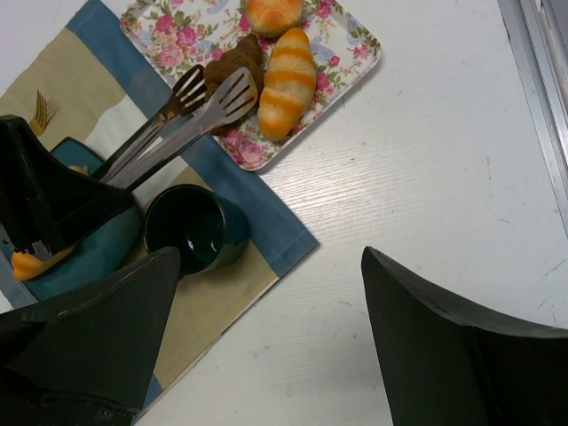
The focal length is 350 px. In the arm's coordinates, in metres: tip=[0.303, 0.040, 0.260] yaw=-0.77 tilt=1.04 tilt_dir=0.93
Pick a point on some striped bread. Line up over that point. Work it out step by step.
Striped bread: pixel (286, 82)
Going straight down, the gripper lands at: (326, 262)
Offset right in the picture ≈ -0.037 m
Offset up in the picture ≈ 0.196 m
Picture right, in the arm's axes = (cos(yaw), sin(yaw)) = (cos(-0.77), sin(-0.77)) = (0.718, -0.696)
Picture up, in the arm's axes = (-sin(yaw), cos(yaw)) = (0.696, 0.718)
Move = offset right × picture right + offset up × picture up = -0.037 × (0.718, -0.696) + 0.196 × (0.696, 0.718) = (0.110, 0.166) m
Goal = tip + move = (0.303, 0.040) + (0.110, 0.166) = (0.413, 0.206) m
Distance to move = √(0.110² + 0.166²) = 0.199 m
Lined up to begin with (within 0.02 m)? 0.199 ≥ 0.02, so no
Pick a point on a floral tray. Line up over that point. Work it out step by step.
Floral tray: pixel (355, 53)
Going straight down, the gripper lands at: (326, 262)
Offset right in the picture ≈ 0.038 m
Offset up in the picture ≈ 0.243 m
Picture right, in the arm's axes = (cos(yaw), sin(yaw)) = (cos(-0.77), sin(-0.77)) = (0.718, -0.696)
Picture up, in the arm's axes = (-sin(yaw), cos(yaw)) = (0.696, 0.718)
Move = offset right × picture right + offset up × picture up = 0.038 × (0.718, -0.696) + 0.243 × (0.696, 0.718) = (0.196, 0.148) m
Goal = tip + move = (0.303, 0.040) + (0.196, 0.148) = (0.499, 0.188) m
Distance to move = √(0.196² + 0.148²) = 0.246 m
Lined up to begin with (within 0.02 m)? 0.246 ≥ 0.02, so no
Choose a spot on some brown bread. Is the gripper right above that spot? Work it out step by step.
Brown bread: pixel (232, 64)
Going straight down, the gripper lands at: (326, 262)
Offset right in the picture ≈ -0.096 m
Offset up in the picture ≈ 0.220 m
Picture right, in the arm's axes = (cos(yaw), sin(yaw)) = (cos(-0.77), sin(-0.77)) = (0.718, -0.696)
Picture up, in the arm's axes = (-sin(yaw), cos(yaw)) = (0.696, 0.718)
Move = offset right × picture right + offset up × picture up = -0.096 × (0.718, -0.696) + 0.220 × (0.696, 0.718) = (0.084, 0.225) m
Goal = tip + move = (0.303, 0.040) + (0.084, 0.225) = (0.387, 0.265) m
Distance to move = √(0.084² + 0.225²) = 0.240 m
Lined up (within 0.02 m)? 0.240 ≥ 0.02, so no
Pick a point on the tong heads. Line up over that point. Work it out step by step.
Tong heads: pixel (224, 101)
Going straight down, the gripper lands at: (326, 262)
Offset right in the picture ≈ -0.094 m
Offset up in the picture ≈ 0.163 m
Picture right, in the arm's axes = (cos(yaw), sin(yaw)) = (cos(-0.77), sin(-0.77)) = (0.718, -0.696)
Picture up, in the arm's axes = (-sin(yaw), cos(yaw)) = (0.696, 0.718)
Move = offset right × picture right + offset up × picture up = -0.094 × (0.718, -0.696) + 0.163 × (0.696, 0.718) = (0.046, 0.182) m
Goal = tip + move = (0.303, 0.040) + (0.046, 0.182) = (0.349, 0.222) m
Distance to move = √(0.046² + 0.182²) = 0.188 m
Lined up to begin with (within 0.02 m)? 0.188 ≥ 0.02, so no
